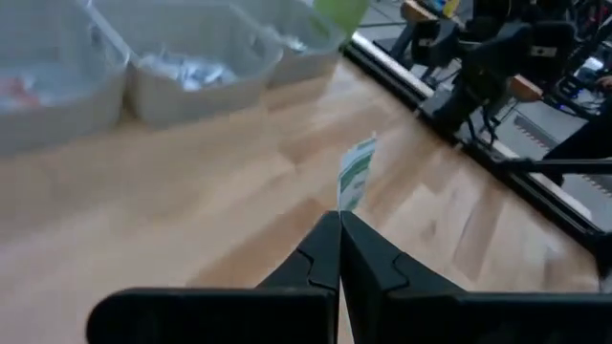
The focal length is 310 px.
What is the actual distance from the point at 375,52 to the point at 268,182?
0.580 metres

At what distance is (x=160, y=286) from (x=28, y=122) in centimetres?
17.3

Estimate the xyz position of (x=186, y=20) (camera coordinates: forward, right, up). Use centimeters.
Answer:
(42.5, -16.7, 21.3)

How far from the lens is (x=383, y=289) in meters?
0.058

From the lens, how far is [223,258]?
11.22 inches

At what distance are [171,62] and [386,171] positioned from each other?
344mm

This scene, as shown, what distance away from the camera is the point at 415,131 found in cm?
61.4

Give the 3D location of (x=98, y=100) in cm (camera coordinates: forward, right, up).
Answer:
(28.5, -19.4, 6.8)

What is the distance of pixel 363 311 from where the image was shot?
0.071 metres

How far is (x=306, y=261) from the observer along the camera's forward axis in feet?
0.223

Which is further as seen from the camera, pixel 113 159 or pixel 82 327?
pixel 113 159

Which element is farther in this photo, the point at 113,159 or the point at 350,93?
the point at 350,93

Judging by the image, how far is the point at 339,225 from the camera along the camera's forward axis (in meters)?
0.091

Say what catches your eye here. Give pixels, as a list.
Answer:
- strip [343, 206]

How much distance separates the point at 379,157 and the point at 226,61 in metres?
0.285

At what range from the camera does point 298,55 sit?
0.493m

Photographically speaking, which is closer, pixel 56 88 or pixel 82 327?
pixel 82 327

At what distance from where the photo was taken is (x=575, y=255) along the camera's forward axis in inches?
21.54
